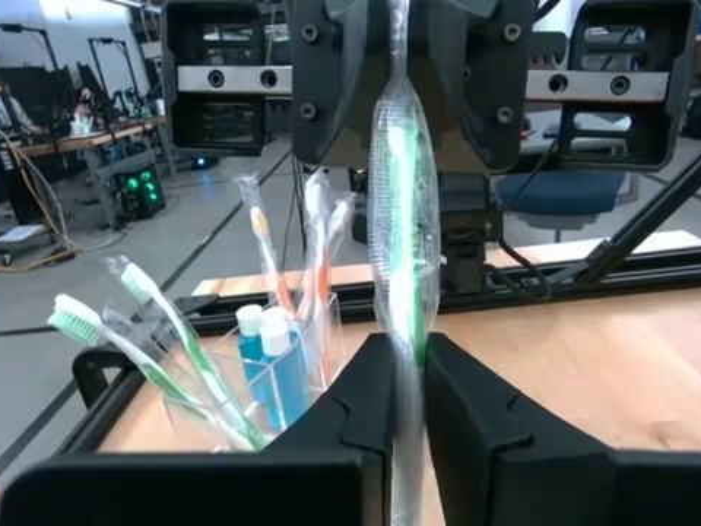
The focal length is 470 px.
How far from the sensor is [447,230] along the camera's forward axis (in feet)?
1.762

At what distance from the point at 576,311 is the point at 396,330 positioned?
0.485m

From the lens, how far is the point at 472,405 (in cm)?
6.9

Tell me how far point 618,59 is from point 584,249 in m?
0.551

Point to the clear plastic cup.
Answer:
(270, 358)

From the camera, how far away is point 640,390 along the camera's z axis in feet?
1.284

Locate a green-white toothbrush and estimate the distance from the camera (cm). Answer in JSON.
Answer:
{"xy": [397, 219], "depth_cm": 10.6}

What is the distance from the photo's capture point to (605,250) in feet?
1.721

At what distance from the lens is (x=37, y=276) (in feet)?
11.180

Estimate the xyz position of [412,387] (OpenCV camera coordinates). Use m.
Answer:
(0.013, 0.025, 0.095)

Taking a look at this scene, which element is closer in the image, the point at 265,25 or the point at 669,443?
the point at 265,25

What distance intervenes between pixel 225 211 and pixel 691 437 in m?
4.319

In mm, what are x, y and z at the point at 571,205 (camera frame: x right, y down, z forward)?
(869, -226, 1834)

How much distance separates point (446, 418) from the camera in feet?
0.257

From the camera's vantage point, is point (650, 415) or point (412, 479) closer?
point (412, 479)

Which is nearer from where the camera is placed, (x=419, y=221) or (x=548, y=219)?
(x=419, y=221)

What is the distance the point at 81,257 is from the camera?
3697 millimetres

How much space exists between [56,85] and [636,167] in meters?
5.007

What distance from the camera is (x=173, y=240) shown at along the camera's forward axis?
149.31 inches
